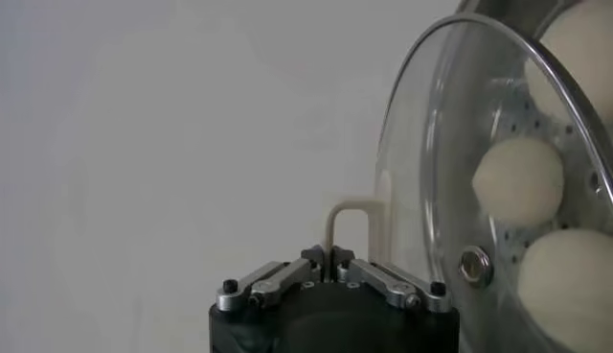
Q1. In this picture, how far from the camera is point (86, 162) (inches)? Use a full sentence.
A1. In this image, the depth of point (86, 162) is roughly 19.2 inches.

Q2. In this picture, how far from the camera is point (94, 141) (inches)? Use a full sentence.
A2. In this image, the depth of point (94, 141) is roughly 19.1 inches.

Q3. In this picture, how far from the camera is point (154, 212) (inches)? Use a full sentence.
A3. In this image, the depth of point (154, 212) is roughly 19.6 inches.

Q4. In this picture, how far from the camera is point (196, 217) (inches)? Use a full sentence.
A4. In this image, the depth of point (196, 217) is roughly 19.6 inches.

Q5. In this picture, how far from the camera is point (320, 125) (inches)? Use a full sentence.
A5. In this image, the depth of point (320, 125) is roughly 19.3 inches.

